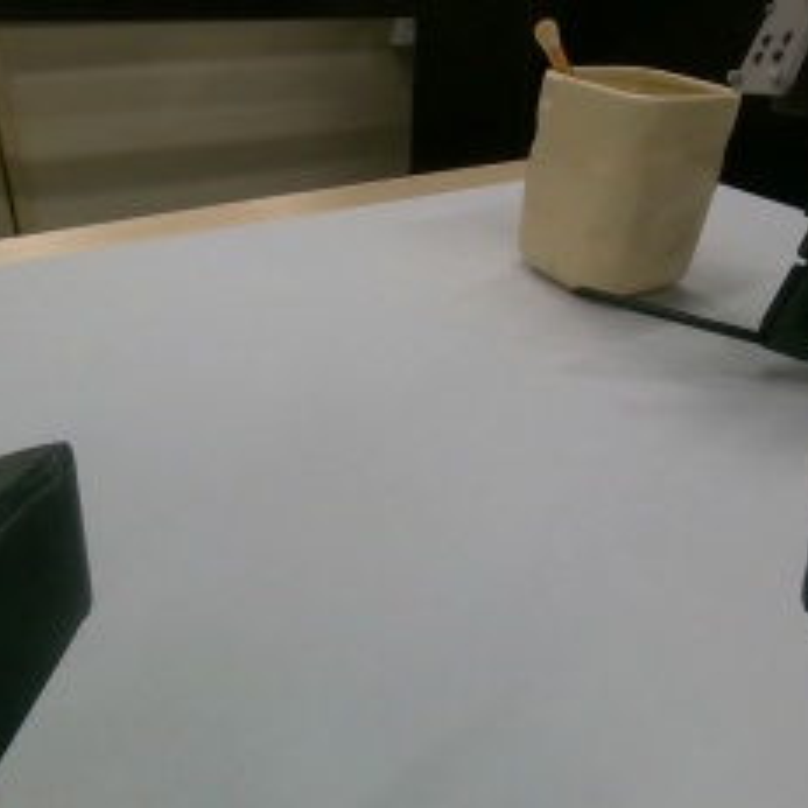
how far between the cup at 634,124 and the makeup brush at 557,54
I need it in m. Roughly is fine. Just the number.
Answer:
0.07
how wide would u say the cup at 634,124 is
I need it in m. Roughly is fine. Just the number.
Answer:
0.10
